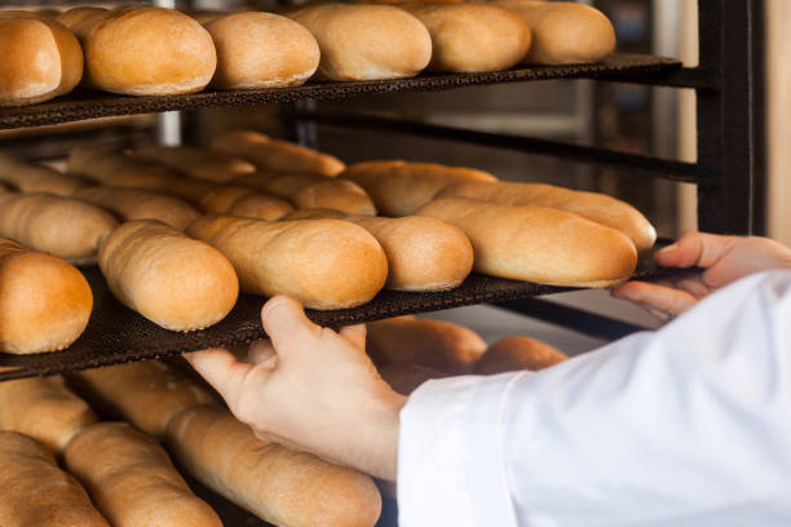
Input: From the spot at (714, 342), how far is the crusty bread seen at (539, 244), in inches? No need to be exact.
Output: That's roughly 11 inches.
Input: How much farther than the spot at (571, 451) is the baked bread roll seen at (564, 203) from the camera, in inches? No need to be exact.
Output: 14 inches, approximately.
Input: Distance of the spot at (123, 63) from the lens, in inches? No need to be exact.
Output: It's 42 inches away.
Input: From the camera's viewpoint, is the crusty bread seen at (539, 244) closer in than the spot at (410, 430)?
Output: No.
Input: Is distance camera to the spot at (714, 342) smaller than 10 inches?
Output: No.
